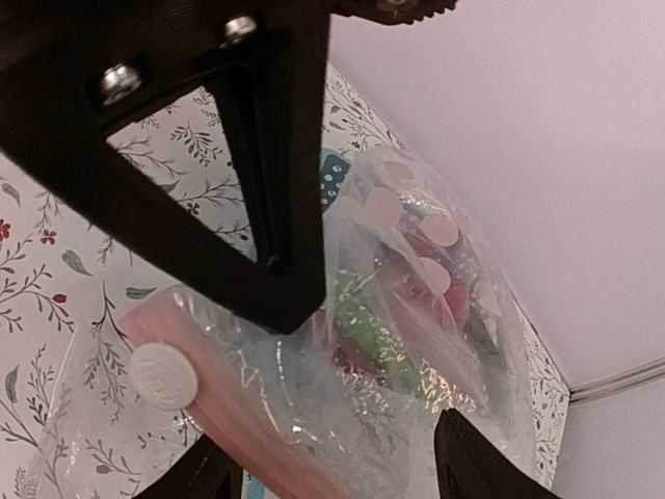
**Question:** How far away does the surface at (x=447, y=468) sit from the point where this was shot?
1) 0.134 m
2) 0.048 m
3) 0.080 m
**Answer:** 3

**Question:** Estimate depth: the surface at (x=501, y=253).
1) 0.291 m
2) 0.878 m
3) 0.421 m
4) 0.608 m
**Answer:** 4

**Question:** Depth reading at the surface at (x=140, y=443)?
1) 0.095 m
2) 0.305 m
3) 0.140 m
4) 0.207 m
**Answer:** 4

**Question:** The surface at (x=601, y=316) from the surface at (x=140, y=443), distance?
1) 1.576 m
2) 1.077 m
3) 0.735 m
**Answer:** 3

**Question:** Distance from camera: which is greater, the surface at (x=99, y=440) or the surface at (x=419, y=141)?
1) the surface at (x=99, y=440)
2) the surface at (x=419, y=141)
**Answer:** 2

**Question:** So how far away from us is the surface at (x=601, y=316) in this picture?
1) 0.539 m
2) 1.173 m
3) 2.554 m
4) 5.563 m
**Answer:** 1

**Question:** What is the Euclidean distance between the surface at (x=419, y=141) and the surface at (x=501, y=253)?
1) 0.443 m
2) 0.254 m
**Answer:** 2

